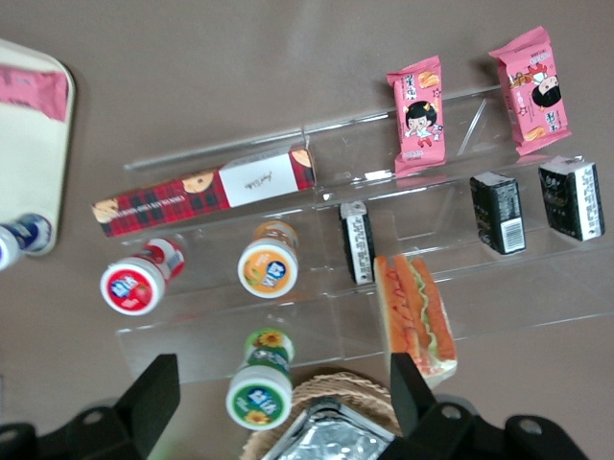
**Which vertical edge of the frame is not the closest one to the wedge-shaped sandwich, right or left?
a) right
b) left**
b) left

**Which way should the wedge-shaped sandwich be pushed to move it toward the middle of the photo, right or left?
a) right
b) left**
b) left

